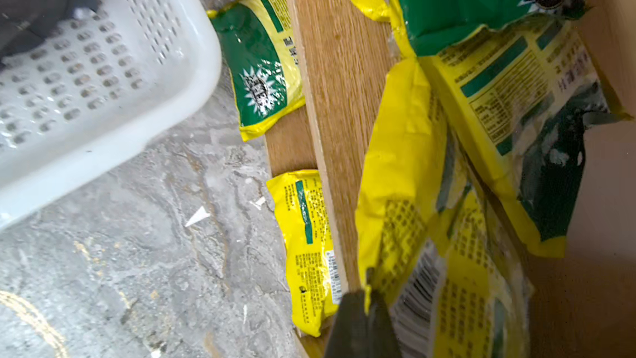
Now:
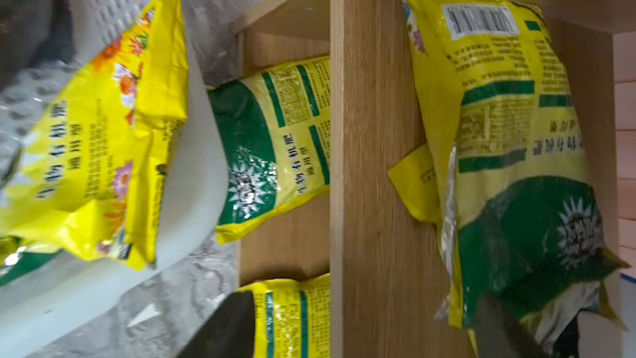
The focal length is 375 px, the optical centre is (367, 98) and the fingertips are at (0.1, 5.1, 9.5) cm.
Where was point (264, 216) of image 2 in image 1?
[280, 112]
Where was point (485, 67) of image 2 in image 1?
out of view
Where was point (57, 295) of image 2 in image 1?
[94, 141]
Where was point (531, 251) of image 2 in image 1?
out of view
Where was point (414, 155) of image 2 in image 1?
out of view
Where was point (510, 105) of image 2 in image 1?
out of view
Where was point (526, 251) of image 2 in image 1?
out of view
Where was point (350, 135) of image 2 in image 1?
out of view
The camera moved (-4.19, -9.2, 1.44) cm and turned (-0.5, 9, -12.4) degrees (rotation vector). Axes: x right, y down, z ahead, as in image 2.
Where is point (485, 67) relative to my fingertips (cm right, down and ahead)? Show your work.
In image 1: out of view, so can't triangulate
Estimated depth ≈ 15.4 cm
Right of the camera = (x - centre x) · depth / focal length = (485 - 367) · 15.4 / 375 = 4.8 cm
Down from the camera = (y - centre y) · depth / focal length = (67 - 98) · 15.4 / 375 = -1.3 cm
From the fingertips = (right, down, depth) - fingertips = (4.8, -1.3, 15.4) - (0.1, 5.1, 9.5) = (4.7, -6.4, 5.9) cm
Between the fingers? no
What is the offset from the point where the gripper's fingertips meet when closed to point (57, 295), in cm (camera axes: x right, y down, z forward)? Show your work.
In image 1: (94, 141)
Lens distortion: small
Corrected for the turn = (94, 141) rotated by (0.5, -9, 12.4) degrees = (-11, 68)
Shift in y = 68 - 295 = -227 px
Pixels from centre = 68 - 98 = -30 px
Depth = (focal length · move down - pixels from centre · move ahead) / shift = (375 · (-9.2) - (-30) · 1.44) / (-227) = (-3450 - (-43.2)) / (-227) = -3406.8 / (-227) = 15.0 cm
Right of the camera ≈ -12.4 cm
Down from the camera ≈ 7.4 cm
From the fingertips = (right, down, depth) - fingertips = (-12.4, 7.4, 15.0) - (0.1, 5.1, 9.5) = (-12.5, 2.3, 5.5) cm
Between the fingers? no
